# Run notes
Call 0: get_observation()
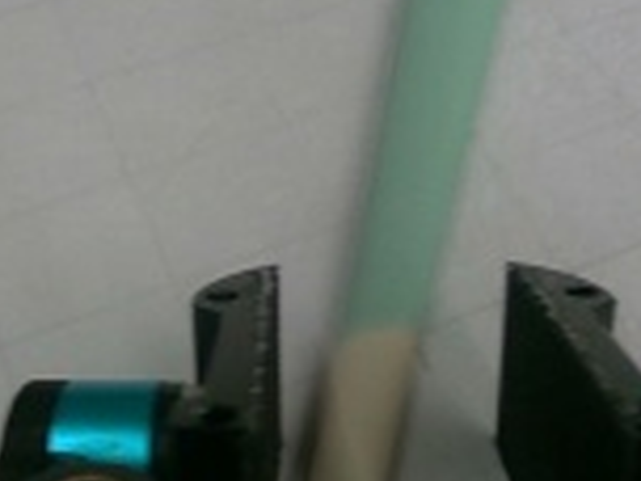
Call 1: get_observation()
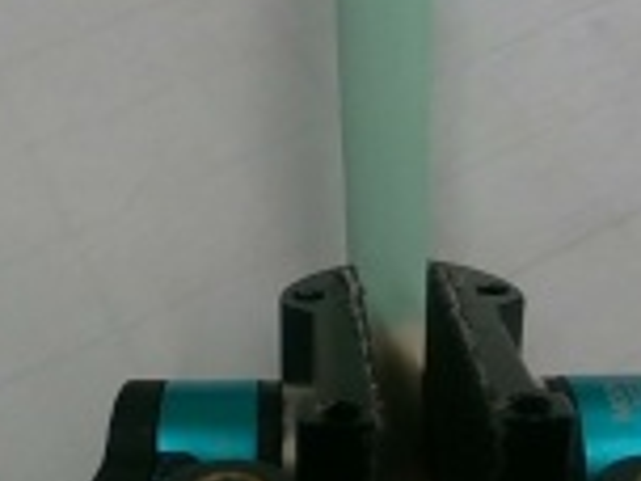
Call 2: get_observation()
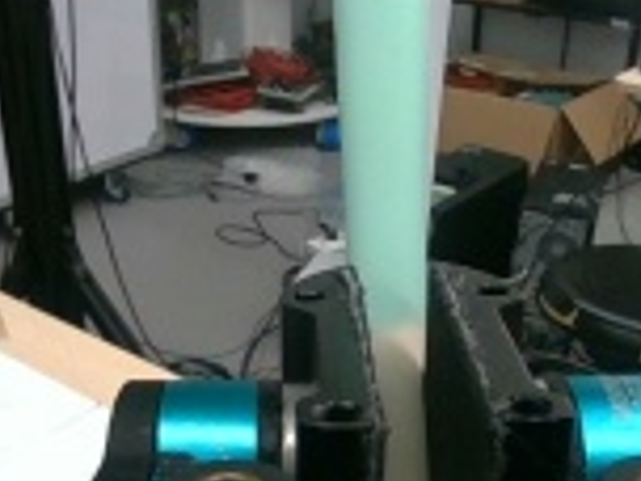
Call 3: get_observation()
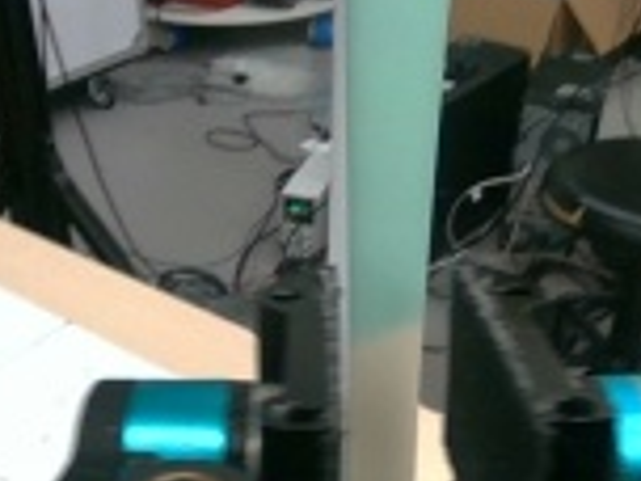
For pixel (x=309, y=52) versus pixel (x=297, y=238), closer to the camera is pixel (x=297, y=238).
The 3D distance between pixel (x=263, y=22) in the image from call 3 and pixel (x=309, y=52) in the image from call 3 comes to 11.7 in.
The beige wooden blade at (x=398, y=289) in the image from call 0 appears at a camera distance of 4.7 in.
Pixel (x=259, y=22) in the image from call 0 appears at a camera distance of 6.0 in.
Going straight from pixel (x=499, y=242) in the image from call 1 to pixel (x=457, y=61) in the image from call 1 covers 1.5 in.
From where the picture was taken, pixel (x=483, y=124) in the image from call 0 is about 5.5 in away.
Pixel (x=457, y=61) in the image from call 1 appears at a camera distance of 6.3 in.
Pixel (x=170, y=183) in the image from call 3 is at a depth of 91.3 in.
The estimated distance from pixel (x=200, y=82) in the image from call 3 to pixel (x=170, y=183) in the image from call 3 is 27.2 in.
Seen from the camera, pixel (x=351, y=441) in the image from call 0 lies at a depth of 4.2 in.
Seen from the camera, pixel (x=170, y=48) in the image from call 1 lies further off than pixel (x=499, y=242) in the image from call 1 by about 1.1 in.
